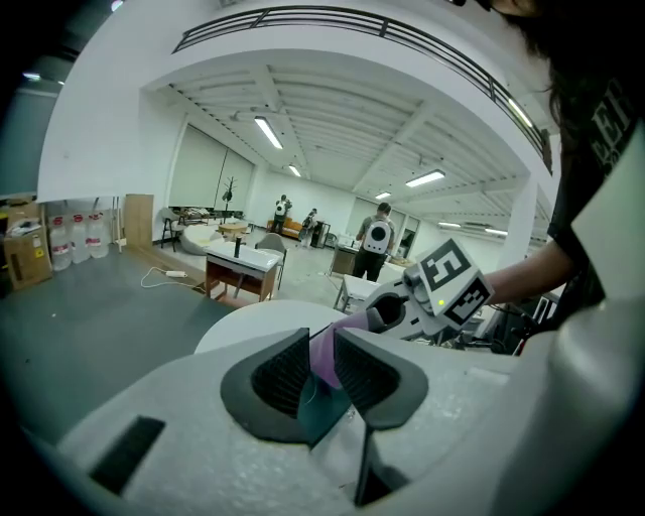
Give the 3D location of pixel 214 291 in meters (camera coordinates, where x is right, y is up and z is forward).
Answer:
(-1.194, -0.408, 1.450)

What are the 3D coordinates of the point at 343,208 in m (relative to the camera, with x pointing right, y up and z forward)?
(0.670, 1.520, 4.779)

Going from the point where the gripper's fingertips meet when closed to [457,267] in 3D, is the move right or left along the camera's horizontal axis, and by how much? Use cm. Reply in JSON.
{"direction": "right", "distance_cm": 13.2}

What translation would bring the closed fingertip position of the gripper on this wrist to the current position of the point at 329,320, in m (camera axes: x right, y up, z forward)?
(0.013, -0.161, 0.359)

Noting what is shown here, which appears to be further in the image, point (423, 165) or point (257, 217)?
point (257, 217)

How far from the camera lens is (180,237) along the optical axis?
7.339ft

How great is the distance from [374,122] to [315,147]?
1741 mm

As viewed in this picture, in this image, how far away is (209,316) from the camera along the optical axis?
1.015 m

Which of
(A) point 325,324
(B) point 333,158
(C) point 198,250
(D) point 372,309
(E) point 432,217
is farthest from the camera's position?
(E) point 432,217

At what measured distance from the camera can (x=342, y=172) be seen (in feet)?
14.036

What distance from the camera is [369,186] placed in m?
4.558

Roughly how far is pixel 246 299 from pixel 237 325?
4.957 ft

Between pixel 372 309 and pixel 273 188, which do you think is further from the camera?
pixel 273 188

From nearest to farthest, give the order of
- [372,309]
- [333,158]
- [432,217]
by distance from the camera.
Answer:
[372,309] < [333,158] < [432,217]

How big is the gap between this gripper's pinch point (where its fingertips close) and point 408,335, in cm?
11.8

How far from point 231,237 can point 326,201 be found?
301.4 cm

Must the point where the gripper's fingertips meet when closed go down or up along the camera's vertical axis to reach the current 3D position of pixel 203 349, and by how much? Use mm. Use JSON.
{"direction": "down", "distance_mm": 141}

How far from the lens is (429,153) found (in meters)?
1.966

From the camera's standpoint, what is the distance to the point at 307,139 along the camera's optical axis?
2804mm

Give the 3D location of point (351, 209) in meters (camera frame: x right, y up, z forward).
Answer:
(0.934, 1.492, 4.780)

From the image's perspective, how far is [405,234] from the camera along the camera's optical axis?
476.7cm

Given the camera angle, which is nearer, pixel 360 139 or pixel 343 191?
pixel 360 139

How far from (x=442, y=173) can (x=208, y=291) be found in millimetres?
3515

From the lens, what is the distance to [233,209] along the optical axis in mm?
4324

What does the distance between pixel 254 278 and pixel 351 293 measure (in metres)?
0.936

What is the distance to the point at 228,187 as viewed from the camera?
3829 mm

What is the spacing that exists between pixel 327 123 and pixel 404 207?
393.8cm
